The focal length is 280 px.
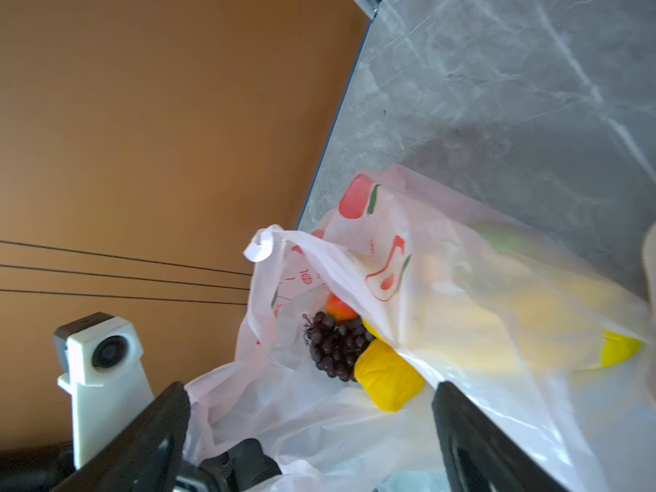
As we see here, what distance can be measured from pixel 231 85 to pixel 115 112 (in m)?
0.190

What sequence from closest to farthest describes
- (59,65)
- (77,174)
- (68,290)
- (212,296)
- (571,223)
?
(571,223)
(59,65)
(77,174)
(68,290)
(212,296)

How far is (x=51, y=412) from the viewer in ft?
1.603

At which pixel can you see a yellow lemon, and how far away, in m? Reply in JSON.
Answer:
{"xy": [388, 375], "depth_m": 0.321}

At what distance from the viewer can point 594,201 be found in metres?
0.272

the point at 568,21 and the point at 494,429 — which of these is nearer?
the point at 494,429

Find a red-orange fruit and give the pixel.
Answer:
[339, 309]

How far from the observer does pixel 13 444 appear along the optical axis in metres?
0.469

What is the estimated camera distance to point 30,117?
350mm

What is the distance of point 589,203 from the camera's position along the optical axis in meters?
0.275

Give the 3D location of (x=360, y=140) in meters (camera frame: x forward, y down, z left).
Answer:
(0.510, -0.183, -0.058)

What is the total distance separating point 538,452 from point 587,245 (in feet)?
0.622

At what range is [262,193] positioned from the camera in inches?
23.29

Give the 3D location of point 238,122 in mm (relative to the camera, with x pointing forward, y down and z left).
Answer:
(514, -220, 172)

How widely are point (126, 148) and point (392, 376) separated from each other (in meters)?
0.498

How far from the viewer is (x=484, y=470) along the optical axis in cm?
7.3

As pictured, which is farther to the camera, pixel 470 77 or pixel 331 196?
pixel 331 196

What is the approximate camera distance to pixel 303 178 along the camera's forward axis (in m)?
0.640

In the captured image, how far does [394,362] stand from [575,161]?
27.0 cm
